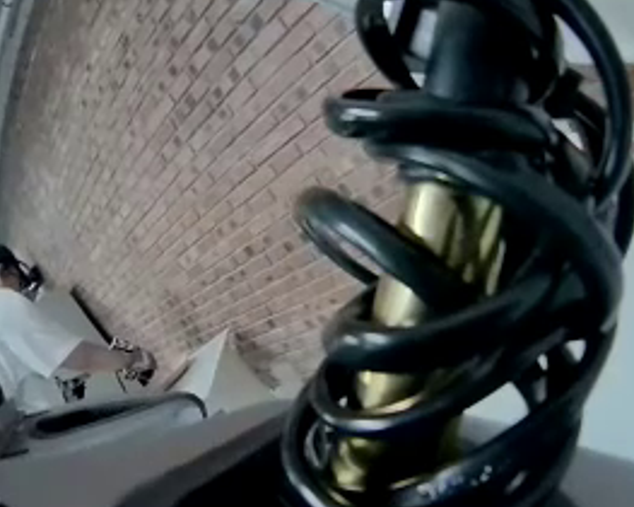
1. What's the range from the camera to the spot at pixel (x=141, y=6)?
about 1.03m
2. How far from the spot at pixel (x=121, y=160) is the spot at pixel (x=186, y=129)?
about 0.45m
3. Distance from camera: which is greater, the spot at pixel (x=131, y=312) or the spot at pixel (x=288, y=339)?
the spot at pixel (x=131, y=312)
4. Need depth of the spot at pixel (x=155, y=44) from the camera.
about 1.08m
5. What is the distance between the camera and the spot at pixel (x=121, y=160)?
about 1.44m
